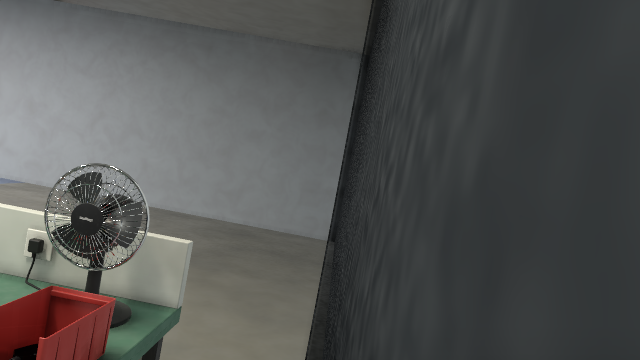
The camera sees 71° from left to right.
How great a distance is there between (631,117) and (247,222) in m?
7.64

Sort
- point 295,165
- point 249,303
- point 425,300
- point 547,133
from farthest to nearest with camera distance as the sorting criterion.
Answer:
point 295,165 → point 249,303 → point 425,300 → point 547,133

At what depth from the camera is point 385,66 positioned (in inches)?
74.90

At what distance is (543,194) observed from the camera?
0.724 feet

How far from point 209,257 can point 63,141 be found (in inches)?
177.62

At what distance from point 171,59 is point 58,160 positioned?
2.66 meters

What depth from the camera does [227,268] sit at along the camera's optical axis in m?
4.70

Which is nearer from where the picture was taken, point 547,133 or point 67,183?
point 547,133

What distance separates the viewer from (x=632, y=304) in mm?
144

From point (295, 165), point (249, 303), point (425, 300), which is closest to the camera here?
point (425, 300)

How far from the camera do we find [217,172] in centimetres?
764.7

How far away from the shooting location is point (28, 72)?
776.9 centimetres

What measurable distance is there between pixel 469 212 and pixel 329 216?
725.8 cm

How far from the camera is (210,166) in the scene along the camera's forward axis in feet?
25.10

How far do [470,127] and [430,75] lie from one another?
0.29m

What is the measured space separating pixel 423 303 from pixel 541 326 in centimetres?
23.5

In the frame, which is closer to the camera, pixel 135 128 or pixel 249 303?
pixel 249 303

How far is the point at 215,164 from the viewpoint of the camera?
764.5 centimetres

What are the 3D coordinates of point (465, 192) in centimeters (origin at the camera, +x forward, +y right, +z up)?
(35.6, 11.6, -1.0)

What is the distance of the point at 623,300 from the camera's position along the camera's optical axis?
0.487ft

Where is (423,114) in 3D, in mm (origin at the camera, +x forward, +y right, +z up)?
(641, 149, 94)

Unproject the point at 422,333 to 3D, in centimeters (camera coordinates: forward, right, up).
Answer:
(41.0, 9.4, -14.1)

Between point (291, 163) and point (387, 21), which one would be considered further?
point (291, 163)
